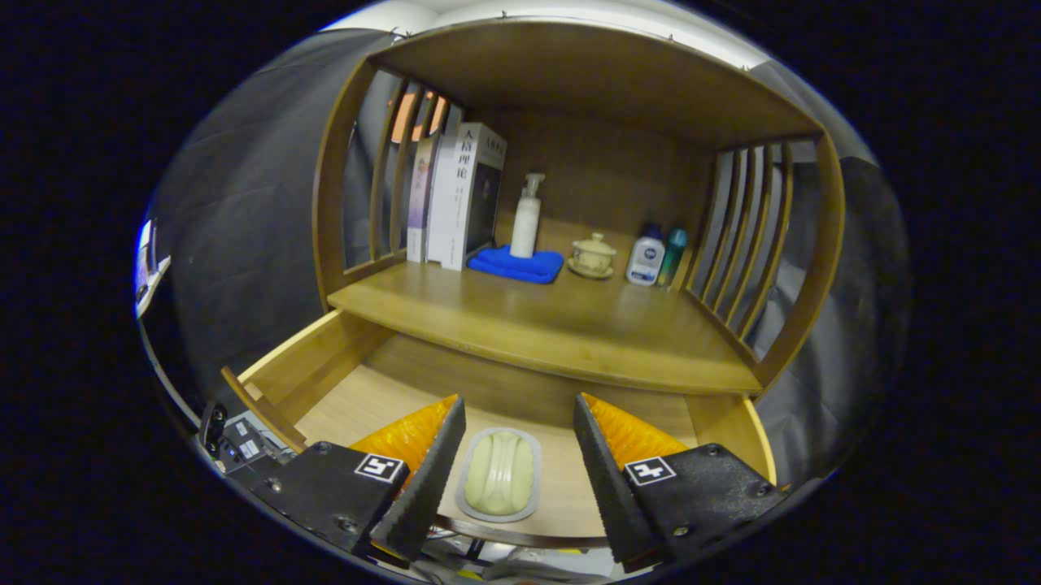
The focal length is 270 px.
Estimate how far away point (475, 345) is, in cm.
23.3
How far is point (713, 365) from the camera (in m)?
0.241
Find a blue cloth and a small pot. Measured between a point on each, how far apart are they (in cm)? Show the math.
Blue cloth: at (537, 269), depth ≈ 40.5 cm
Small pot: at (594, 254), depth ≈ 43.7 cm
Offset in the image plane ≈ 10.6 cm
Depth offset = 43.7 − 40.5 = 3.2 cm
Straight-line distance = √(offset in the image plane² + depth offset²) = √(10.6² + 3.2²) = 11.1 cm
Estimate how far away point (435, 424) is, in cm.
10.9
